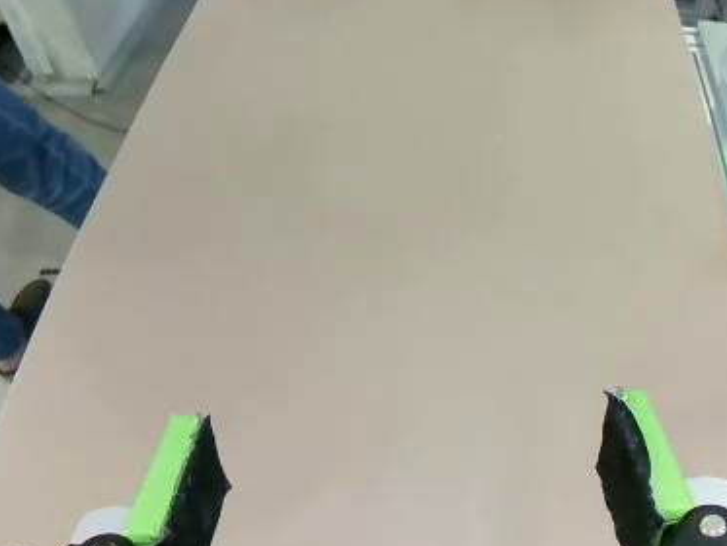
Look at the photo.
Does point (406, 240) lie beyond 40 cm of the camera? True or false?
true
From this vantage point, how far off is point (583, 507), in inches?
approximately 18.1 in
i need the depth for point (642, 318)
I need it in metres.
approximately 0.541 m
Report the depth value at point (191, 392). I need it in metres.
approximately 0.538 m
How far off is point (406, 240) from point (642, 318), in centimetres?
approximately 20.9 cm
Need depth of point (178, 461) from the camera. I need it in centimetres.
approximately 11.2 cm
